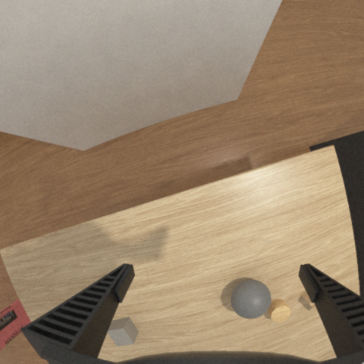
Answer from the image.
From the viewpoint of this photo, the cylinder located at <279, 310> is 321 millimetres away.
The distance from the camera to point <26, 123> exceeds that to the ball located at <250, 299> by 251 millimetres.
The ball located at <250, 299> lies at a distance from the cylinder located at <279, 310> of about 86 millimetres.
